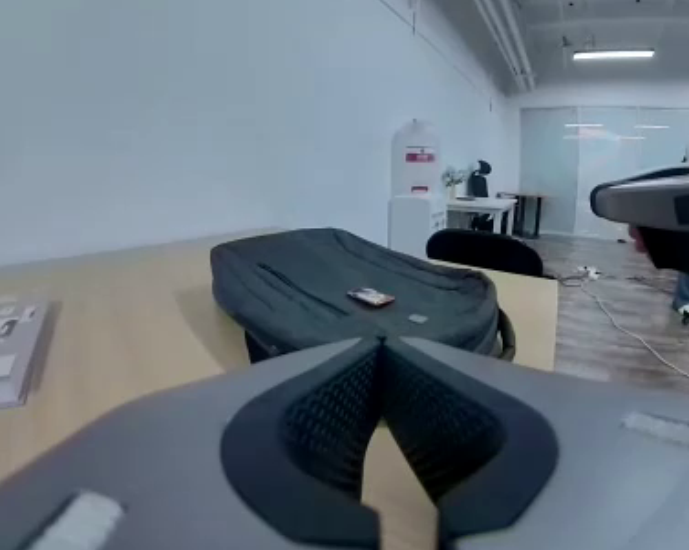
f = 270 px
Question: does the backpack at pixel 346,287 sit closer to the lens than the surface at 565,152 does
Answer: Yes

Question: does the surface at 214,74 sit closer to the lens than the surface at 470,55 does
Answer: Yes

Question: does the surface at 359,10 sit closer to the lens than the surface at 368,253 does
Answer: No

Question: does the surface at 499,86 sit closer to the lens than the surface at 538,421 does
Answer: No

